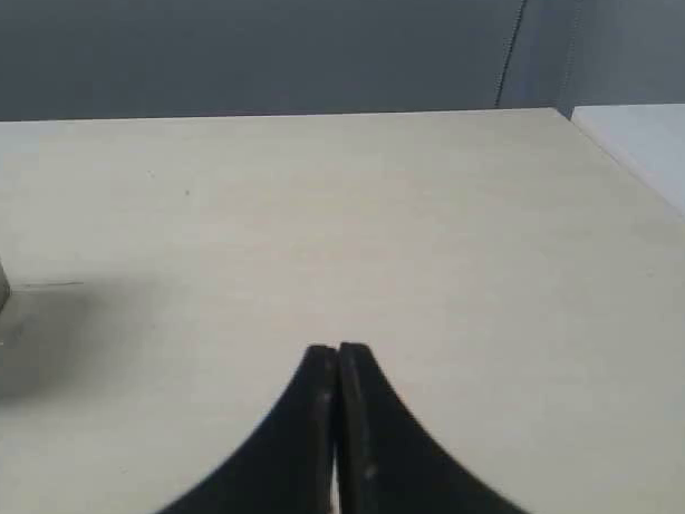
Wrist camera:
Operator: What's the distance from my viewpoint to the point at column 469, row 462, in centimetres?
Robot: 29.9 cm
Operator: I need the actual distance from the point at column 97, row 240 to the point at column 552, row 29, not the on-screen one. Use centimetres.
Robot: 80.8 cm
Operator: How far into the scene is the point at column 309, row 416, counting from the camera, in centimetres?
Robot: 8.6 cm
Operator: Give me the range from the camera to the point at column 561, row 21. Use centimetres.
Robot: 90.5 cm
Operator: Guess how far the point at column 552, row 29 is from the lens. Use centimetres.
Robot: 91.3 cm
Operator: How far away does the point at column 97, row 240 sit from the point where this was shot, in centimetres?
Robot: 44.8 cm
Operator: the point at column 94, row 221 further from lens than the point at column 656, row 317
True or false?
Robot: True
